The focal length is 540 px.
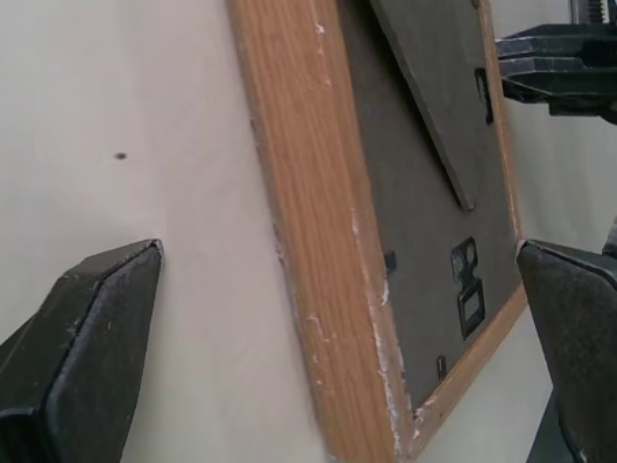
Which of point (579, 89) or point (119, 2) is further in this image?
point (579, 89)

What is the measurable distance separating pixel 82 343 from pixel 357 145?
0.223ft

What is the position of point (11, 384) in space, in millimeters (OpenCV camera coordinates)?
(-34, 18, 61)

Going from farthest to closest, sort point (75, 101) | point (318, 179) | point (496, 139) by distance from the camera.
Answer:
1. point (496, 139)
2. point (318, 179)
3. point (75, 101)

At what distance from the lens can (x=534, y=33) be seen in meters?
0.217

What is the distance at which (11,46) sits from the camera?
0.269ft

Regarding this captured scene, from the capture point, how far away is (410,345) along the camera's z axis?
0.127m

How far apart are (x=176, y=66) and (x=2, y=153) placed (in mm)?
38

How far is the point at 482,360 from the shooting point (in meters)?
0.170

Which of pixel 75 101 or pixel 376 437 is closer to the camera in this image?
pixel 75 101

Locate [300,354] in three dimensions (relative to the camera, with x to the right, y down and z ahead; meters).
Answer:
(-0.002, 0.030, 0.129)

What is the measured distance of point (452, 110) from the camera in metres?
0.157

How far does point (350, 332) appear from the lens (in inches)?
4.63

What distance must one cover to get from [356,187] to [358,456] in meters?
0.064

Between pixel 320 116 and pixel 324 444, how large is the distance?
8.0 centimetres

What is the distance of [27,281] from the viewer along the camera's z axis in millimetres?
82

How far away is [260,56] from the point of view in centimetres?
11.3

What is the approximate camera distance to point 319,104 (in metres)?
0.108

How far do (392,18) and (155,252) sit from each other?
0.076m

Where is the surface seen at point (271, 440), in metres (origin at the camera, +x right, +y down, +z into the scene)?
(-0.008, 0.047, 0.119)

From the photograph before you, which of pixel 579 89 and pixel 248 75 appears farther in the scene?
pixel 579 89

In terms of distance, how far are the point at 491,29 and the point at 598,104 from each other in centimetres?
7.2

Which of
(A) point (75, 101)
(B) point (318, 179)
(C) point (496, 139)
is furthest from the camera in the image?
(C) point (496, 139)
